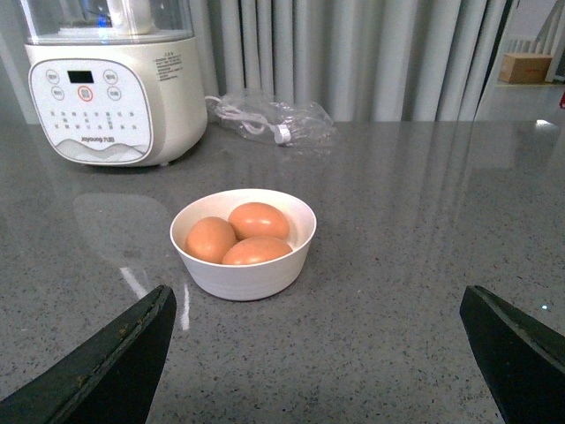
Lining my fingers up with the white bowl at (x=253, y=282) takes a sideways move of 0.03 m left.
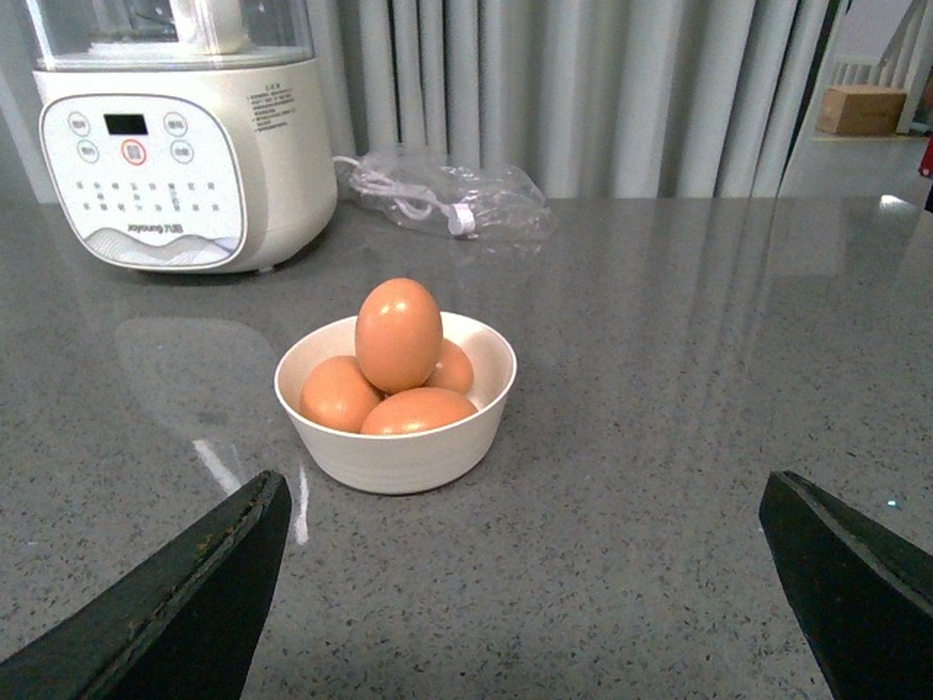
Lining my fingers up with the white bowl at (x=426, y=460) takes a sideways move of 0.03 m left.
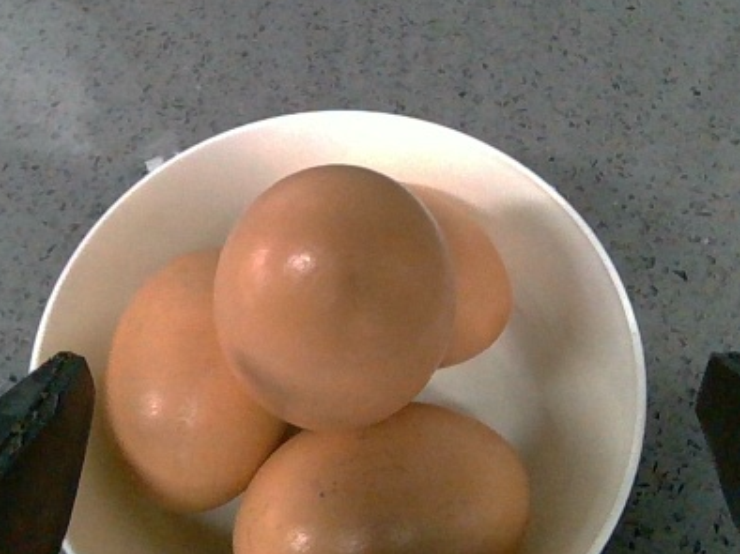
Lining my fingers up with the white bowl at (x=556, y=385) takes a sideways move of 0.04 m right.
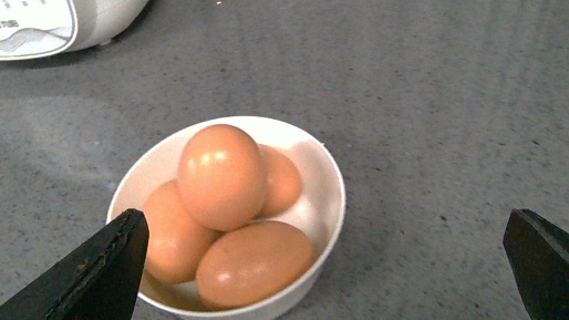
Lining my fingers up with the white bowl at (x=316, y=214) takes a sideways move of 0.01 m right.
